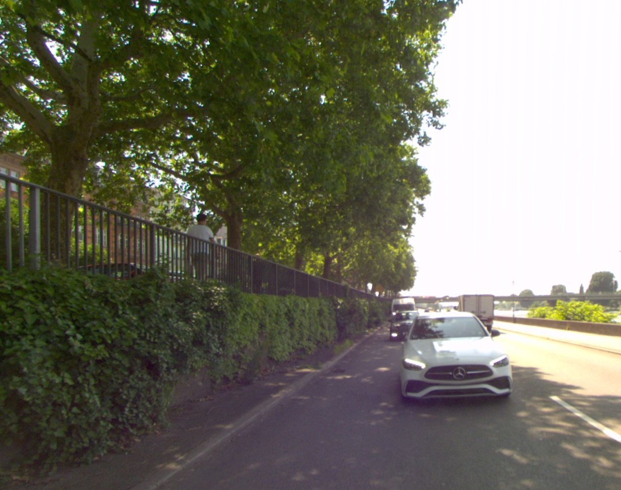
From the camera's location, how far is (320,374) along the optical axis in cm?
1075

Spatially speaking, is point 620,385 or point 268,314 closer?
point 620,385

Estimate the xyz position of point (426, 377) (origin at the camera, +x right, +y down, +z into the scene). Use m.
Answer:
(1.75, 1.97, 6.26)

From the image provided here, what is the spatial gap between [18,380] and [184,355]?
7.32 feet

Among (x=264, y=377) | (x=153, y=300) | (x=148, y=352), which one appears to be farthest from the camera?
(x=264, y=377)

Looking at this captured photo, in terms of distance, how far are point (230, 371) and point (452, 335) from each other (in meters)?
4.60

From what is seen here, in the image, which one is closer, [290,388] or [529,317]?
[290,388]

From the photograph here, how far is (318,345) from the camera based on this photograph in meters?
16.3

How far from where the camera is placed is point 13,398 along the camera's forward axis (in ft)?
13.4

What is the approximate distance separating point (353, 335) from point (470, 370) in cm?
1442

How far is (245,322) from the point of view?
9.39 m

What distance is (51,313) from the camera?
4.46 metres

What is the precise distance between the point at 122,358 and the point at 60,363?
0.72 metres

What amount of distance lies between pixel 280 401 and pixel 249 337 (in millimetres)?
2139

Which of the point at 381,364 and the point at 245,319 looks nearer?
the point at 245,319

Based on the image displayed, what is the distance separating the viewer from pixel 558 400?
262 inches

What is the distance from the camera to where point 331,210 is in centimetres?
2289

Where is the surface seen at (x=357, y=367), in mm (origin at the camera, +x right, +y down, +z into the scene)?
(1412, 3594, 12685)

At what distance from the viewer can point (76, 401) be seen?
14.8 feet

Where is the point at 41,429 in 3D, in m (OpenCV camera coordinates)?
(-2.21, 1.59, 4.15)

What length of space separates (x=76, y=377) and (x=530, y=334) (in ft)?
77.5

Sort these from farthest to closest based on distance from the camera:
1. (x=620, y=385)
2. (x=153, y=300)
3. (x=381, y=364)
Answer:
(x=381, y=364) → (x=620, y=385) → (x=153, y=300)

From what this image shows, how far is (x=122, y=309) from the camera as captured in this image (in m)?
5.26
